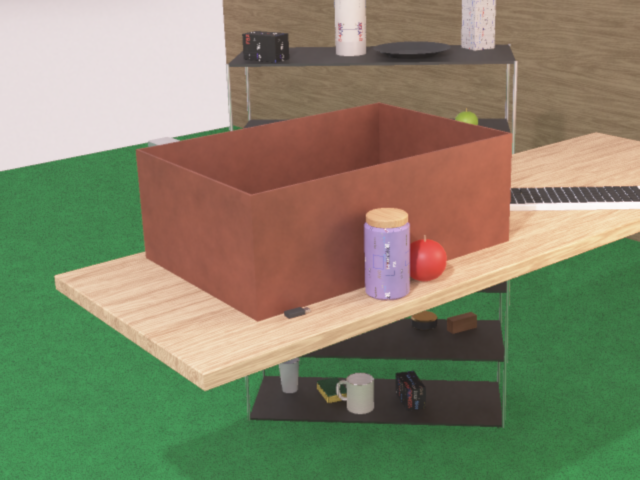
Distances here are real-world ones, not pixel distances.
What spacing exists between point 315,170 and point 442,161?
1.337 ft

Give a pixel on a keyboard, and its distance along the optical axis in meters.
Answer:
(575,198), 2.217 meters

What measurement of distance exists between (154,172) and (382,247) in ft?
1.52

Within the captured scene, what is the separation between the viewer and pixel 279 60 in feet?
9.32

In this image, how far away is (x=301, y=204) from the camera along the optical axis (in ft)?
5.53

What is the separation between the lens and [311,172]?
86.00 inches

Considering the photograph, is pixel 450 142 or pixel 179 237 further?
pixel 450 142

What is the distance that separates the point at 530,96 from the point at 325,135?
2964 mm

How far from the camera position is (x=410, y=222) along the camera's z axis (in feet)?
6.06

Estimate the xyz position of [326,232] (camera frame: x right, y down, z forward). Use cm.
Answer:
(1.1, -1.3, 173.2)

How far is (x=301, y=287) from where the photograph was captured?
1.73 m

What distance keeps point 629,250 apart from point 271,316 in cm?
317.4

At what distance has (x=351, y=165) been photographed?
88.47 inches

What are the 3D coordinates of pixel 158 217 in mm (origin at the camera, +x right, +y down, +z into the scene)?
(-304, -42, 1909)

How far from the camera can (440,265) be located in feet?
5.92

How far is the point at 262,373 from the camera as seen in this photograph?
11.374 feet

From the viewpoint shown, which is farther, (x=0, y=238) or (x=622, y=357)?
(x=0, y=238)
